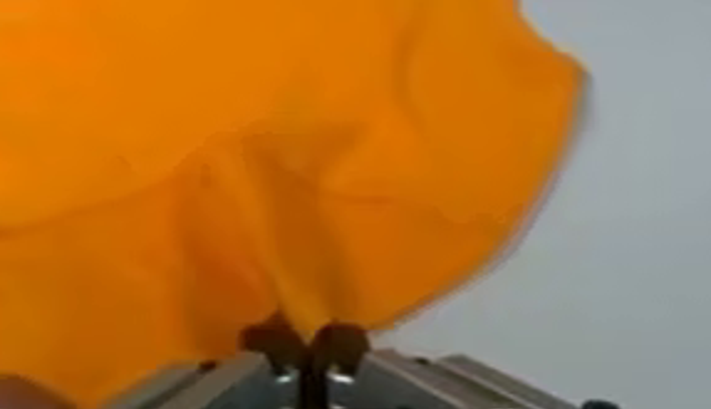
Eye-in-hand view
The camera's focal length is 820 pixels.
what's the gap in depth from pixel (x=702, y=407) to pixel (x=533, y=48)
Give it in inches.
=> 6.0 inches more distance.
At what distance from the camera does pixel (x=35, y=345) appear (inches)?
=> The camera is 9.4 inches from pixel (x=35, y=345).
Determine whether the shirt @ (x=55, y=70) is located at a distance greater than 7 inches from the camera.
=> yes
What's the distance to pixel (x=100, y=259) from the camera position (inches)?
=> About 9.8 inches.
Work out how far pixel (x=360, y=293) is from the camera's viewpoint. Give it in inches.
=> 10.0 inches.
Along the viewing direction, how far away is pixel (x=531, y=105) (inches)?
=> That's 13.5 inches.
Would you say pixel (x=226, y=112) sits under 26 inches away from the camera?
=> yes
